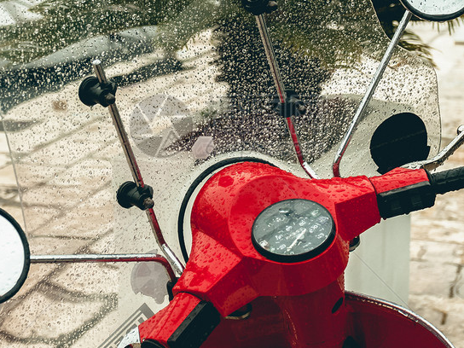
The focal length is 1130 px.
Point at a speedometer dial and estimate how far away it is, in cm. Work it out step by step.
Location: (293, 230)
Edge pixels: (252, 237), (335, 224)
Span in the image = sqrt((335 - 252)^2 + (237 - 224)^2) = 84 px
Real span: about 9.6 cm
Distance from the camera = focal length * real span / span in the image = 1130 * 9.6 / 84 = 129.1 cm
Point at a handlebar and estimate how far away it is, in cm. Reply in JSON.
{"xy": [203, 316], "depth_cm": 127.3}
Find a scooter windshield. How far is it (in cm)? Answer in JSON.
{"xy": [159, 20], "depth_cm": 154.4}
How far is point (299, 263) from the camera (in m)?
1.26
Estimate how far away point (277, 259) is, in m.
1.27
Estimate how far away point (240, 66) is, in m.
1.61
